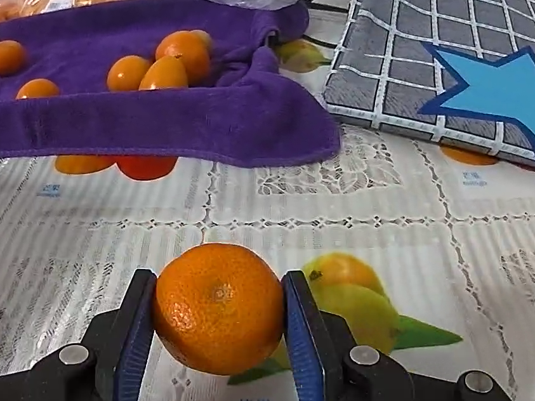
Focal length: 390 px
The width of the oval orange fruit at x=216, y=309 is 36 millimetres.
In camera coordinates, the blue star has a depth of 219 millimetres.
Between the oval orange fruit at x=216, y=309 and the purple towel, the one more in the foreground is the oval orange fruit.
